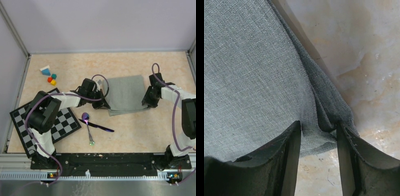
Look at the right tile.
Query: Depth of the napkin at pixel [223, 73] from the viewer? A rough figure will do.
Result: Roughly 15 cm.
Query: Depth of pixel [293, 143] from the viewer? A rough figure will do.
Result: Roughly 11 cm.
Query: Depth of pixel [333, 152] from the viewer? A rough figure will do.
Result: Roughly 17 cm.
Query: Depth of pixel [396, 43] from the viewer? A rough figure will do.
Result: Roughly 10 cm.
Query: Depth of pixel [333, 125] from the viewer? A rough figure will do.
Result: Roughly 14 cm.
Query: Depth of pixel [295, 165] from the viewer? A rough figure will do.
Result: Roughly 12 cm.
